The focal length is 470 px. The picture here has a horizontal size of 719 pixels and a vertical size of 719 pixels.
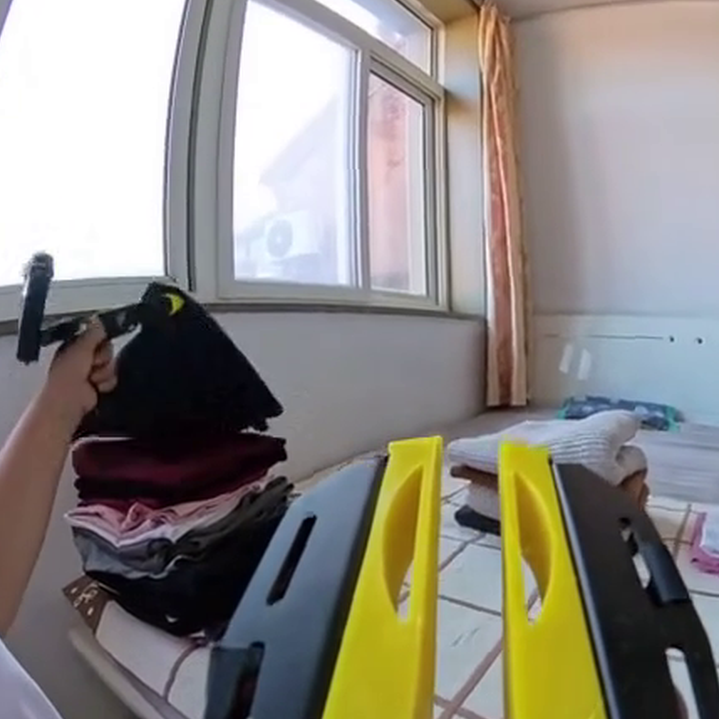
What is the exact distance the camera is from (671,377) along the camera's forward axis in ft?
6.39

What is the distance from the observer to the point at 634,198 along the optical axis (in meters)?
2.09

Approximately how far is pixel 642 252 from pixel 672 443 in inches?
42.79

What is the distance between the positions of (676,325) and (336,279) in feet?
5.20

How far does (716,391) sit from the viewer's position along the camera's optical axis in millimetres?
1792

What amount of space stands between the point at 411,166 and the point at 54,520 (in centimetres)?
214.9

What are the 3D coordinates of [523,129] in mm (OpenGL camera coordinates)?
(811, 1313, -2419)

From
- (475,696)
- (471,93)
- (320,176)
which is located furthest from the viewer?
(471,93)

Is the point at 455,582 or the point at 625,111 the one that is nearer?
the point at 455,582

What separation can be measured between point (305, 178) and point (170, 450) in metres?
1.35

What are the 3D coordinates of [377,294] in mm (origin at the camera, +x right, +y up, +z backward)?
(73, 284, -2087)

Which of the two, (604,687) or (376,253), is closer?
(604,687)

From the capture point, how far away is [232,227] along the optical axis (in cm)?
145.3

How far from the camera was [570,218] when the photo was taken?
2.30 m

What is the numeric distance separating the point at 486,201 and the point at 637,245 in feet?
2.54

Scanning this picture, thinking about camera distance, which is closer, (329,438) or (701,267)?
(329,438)

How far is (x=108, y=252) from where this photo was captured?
48.30 inches

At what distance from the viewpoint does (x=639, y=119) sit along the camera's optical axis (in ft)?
6.71

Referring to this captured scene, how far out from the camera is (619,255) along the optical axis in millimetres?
2150

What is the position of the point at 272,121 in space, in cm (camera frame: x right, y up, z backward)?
(-33.2, 84.3, -161.9)

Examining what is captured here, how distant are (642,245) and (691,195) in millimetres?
363

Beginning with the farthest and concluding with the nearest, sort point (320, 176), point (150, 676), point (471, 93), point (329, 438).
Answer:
1. point (471, 93)
2. point (320, 176)
3. point (329, 438)
4. point (150, 676)

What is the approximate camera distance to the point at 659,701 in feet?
0.14
